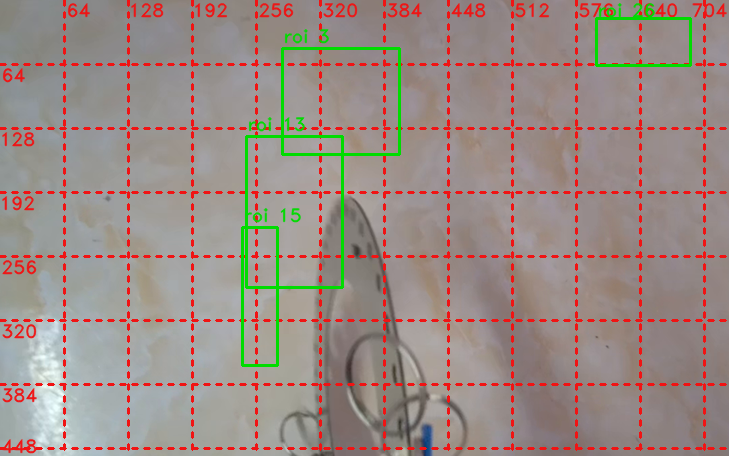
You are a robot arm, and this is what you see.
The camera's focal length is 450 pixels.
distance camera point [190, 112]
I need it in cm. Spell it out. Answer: twenty-eight centimetres
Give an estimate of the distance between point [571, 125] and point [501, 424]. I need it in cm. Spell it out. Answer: nineteen centimetres
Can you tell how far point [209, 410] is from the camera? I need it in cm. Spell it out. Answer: twenty-two centimetres
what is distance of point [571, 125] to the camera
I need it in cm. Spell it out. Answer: thirty centimetres
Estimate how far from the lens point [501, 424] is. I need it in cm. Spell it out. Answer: twenty-three centimetres
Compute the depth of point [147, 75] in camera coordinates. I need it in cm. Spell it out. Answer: twenty-nine centimetres
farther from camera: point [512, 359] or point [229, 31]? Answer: point [229, 31]
